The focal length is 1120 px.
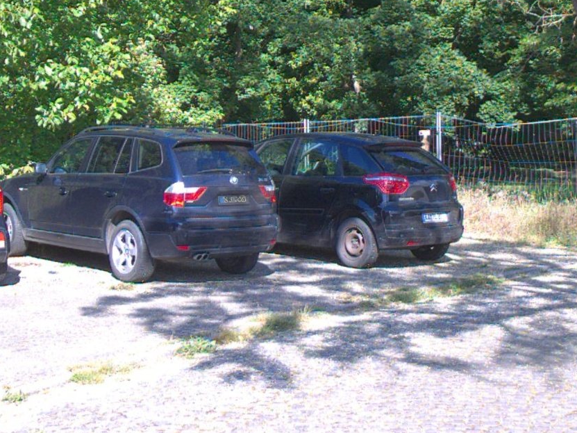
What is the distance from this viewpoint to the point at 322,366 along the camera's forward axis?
812 cm

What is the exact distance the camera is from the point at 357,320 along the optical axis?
34.0ft

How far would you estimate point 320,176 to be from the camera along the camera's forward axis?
1490 centimetres

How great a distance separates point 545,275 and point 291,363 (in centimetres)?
656

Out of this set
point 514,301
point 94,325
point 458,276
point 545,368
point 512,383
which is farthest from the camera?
point 458,276

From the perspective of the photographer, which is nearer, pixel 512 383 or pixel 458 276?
pixel 512 383

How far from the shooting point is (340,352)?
8.72 metres

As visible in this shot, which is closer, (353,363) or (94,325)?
(353,363)

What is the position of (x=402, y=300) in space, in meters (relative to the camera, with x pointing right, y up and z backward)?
(1.20, -0.84, -11.98)

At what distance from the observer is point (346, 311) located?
36.3 ft

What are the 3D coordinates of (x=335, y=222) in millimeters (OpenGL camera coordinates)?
(611, -74, -14705)

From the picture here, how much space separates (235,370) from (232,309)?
3.08m

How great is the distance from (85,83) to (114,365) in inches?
480

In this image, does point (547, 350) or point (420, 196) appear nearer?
point (547, 350)

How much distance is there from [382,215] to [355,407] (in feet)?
24.5

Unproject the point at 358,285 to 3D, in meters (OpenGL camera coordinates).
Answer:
(0.80, -0.74, -12.97)

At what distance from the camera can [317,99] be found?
39.8 meters

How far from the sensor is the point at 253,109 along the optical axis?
124 ft

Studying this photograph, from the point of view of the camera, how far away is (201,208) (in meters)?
12.2

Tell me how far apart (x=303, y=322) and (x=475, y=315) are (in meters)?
1.70

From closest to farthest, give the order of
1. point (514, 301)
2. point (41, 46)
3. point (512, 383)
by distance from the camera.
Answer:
point (512, 383), point (514, 301), point (41, 46)

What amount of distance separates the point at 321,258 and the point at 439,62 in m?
24.1

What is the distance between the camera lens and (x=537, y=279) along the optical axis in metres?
13.7
